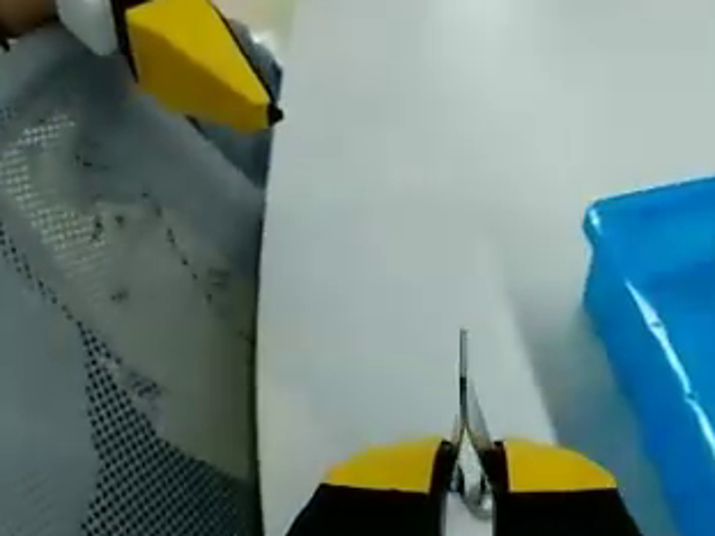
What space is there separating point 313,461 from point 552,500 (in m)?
0.121

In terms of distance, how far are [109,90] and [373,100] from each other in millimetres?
185

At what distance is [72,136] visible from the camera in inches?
7.75

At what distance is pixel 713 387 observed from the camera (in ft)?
0.507

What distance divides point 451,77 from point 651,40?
194 mm

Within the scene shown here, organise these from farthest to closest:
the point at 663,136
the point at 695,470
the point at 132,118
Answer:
the point at 663,136 → the point at 132,118 → the point at 695,470

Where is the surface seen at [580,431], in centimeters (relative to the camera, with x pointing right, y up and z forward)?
(8.0, -6.4, 16.4)

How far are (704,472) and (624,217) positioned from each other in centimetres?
10.0

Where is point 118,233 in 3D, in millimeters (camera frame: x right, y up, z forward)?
(-117, 13, 216)

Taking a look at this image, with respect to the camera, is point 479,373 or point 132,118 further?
point 132,118

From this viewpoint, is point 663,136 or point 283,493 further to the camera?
point 663,136

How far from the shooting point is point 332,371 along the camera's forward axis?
203 mm

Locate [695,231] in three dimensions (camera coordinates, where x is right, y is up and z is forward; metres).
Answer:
(0.143, 0.012, 0.172)

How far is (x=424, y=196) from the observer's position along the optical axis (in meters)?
0.257

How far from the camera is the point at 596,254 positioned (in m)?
0.157

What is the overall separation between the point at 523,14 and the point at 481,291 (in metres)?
0.314

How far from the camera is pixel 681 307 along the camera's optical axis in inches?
7.09

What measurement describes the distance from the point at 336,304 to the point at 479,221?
8.2cm

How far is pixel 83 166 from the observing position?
0.203 m

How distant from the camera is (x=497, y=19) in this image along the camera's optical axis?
38.9 cm

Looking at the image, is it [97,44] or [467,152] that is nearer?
[97,44]

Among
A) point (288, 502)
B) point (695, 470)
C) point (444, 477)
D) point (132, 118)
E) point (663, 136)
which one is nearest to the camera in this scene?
point (444, 477)

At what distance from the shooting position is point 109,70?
204mm
